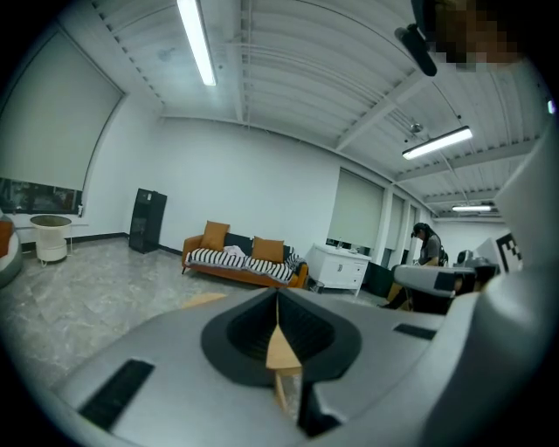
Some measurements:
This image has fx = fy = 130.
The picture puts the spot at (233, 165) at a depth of 219 cm.
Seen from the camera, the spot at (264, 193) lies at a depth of 228 cm.
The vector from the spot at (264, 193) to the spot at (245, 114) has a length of 152 cm.
